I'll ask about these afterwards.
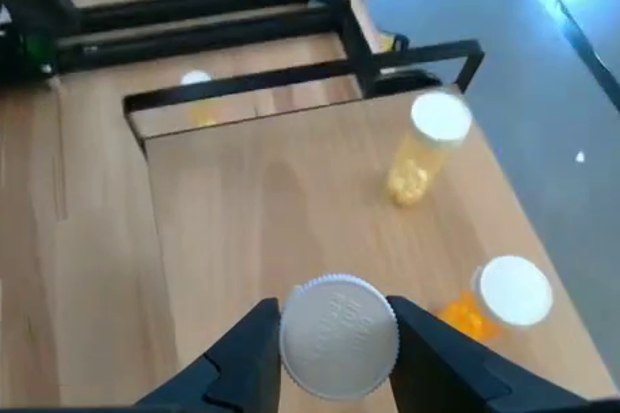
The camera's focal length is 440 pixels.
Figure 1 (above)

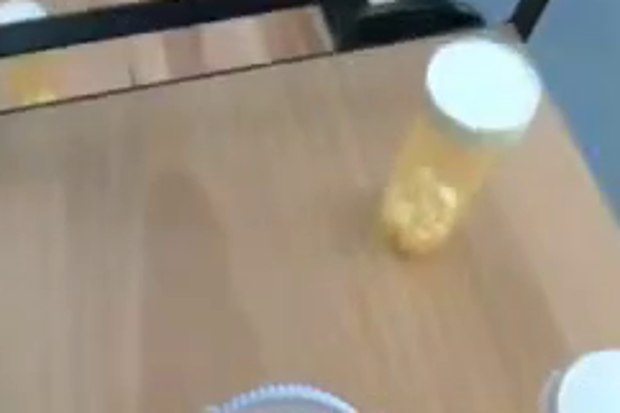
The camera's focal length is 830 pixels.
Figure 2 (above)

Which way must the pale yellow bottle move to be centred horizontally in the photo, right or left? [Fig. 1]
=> Left
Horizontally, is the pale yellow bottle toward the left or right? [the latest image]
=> Right
